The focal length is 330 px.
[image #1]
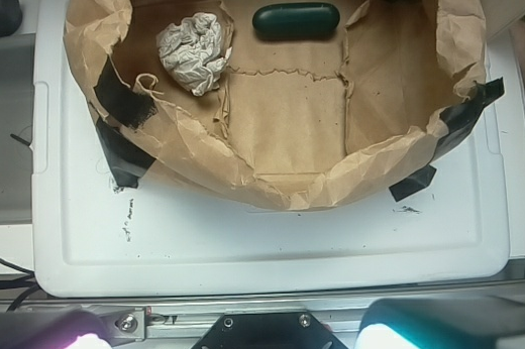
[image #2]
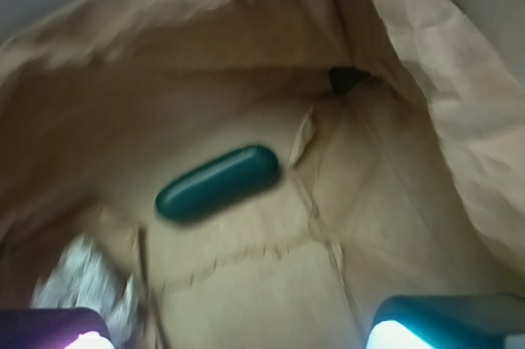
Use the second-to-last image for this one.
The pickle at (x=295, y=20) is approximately 29 millimeters in width.
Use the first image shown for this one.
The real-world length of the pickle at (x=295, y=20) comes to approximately 74 millimeters.
